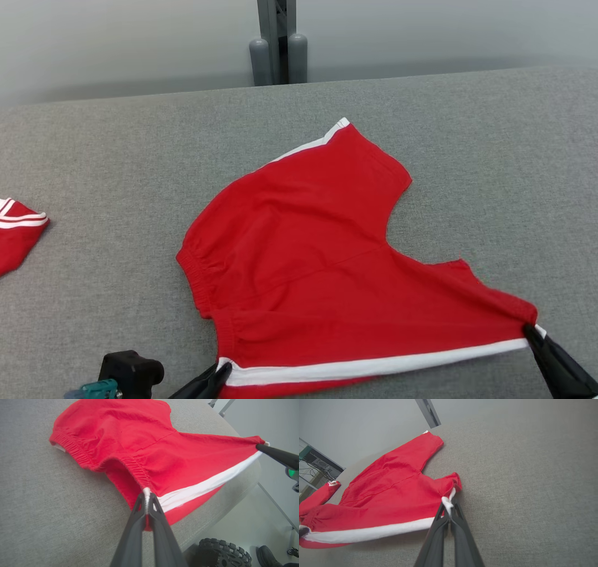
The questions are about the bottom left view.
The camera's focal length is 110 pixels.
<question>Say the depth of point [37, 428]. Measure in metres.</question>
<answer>0.188 metres</answer>
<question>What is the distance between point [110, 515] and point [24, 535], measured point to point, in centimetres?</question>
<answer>10.1 centimetres</answer>
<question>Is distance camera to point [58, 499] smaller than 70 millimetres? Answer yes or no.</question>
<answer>no</answer>
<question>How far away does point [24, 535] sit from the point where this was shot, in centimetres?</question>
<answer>12.6 centimetres</answer>
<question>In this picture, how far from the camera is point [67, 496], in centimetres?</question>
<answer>16.1 centimetres</answer>
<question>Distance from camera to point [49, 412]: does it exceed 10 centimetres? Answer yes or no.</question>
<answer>yes</answer>
